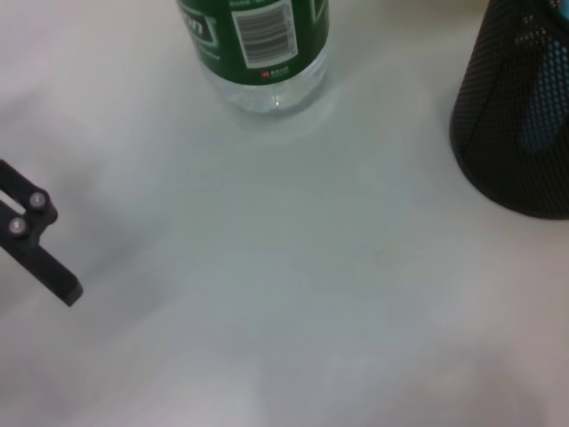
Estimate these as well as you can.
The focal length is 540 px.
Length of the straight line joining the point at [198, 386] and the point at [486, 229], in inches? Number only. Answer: 5
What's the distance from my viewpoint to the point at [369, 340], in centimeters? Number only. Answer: 21
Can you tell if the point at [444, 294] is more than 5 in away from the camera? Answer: yes
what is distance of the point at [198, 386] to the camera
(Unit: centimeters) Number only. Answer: 21
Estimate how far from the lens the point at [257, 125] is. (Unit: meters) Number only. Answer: 0.25
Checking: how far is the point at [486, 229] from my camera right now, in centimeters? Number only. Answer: 22
